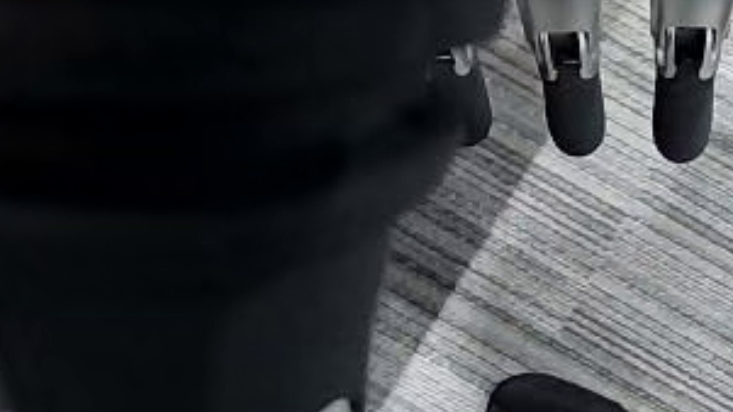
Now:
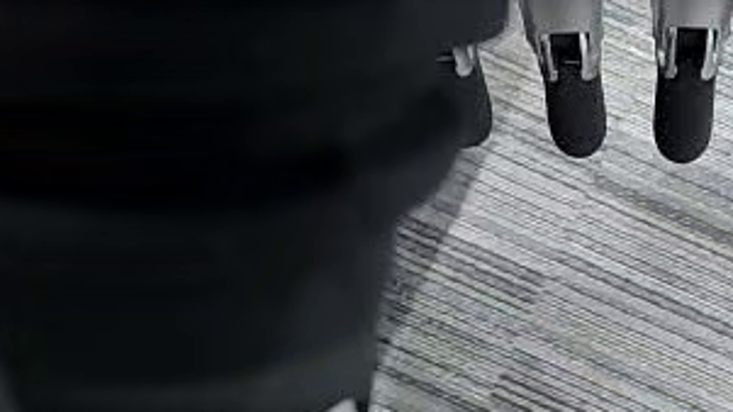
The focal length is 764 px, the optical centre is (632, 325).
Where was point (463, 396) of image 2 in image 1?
[536, 326]
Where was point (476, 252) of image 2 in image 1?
[560, 183]
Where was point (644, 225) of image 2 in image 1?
[730, 172]
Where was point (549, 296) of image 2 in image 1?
[628, 234]
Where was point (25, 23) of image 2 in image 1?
on the gripper
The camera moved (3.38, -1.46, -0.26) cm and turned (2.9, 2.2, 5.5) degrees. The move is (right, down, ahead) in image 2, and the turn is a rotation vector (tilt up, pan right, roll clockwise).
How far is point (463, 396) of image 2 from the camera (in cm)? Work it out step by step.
Same point in image 1: (536, 326)
Lens distortion: small
With the camera's turn undone = (536, 326) rotated by (-2.9, -2.2, -5.5) degrees = (508, 375)
Shift in x = 508 - 463 = 45 px
Pixels from centre = 508 - 632 = -124 px
Depth = (focal length · move right - pixels from centre · move ahead) / shift = (764 · 3.38 - (-124) · (-0.26)) / 45 = (2582.32 - 32.24) / 45 = 2550.08 / 45 = 56.7 cm
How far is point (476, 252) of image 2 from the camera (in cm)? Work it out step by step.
Same point in image 1: (560, 183)
Lens distortion: small
With the camera's turn undone = (560, 183) rotated by (-2.9, -2.2, -5.5) degrees = (520, 231)
Shift in x = 520 - 476 = 44 px
Pixels from centre = 520 - 632 = -112 px
Depth = (focal length · move right - pixels from centre · move ahead) / shift = (764 · 3.38 - (-112) · (-0.26)) / 44 = (2582.32 - 29.12) / 44 = 2553.2 / 44 = 58.0 cm
